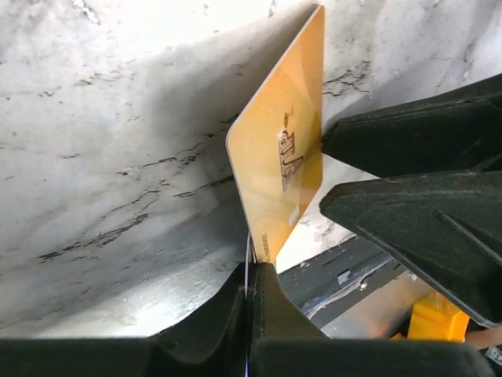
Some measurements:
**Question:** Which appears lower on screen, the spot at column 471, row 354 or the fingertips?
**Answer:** the spot at column 471, row 354

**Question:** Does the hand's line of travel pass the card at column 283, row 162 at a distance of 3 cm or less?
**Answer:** no

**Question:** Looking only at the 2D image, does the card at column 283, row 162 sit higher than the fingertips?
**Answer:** yes

